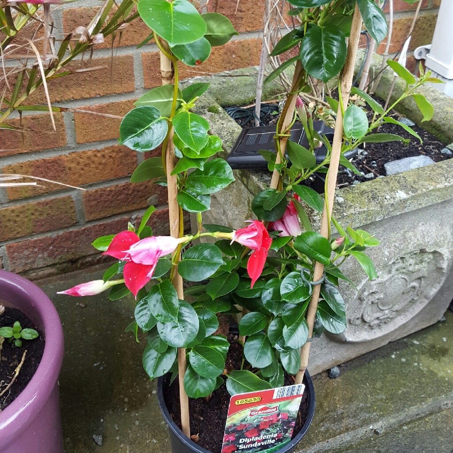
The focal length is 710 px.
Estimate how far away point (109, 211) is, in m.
1.385
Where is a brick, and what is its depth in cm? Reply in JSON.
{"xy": [74, 169], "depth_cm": 128.6}
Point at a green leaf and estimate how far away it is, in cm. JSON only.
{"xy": [323, 51], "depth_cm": 69.3}
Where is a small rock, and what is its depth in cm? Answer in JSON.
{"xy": [407, 164], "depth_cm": 114.7}
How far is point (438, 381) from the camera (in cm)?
124.5
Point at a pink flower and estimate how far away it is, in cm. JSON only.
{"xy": [140, 256], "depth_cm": 65.4}
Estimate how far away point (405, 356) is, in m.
1.290
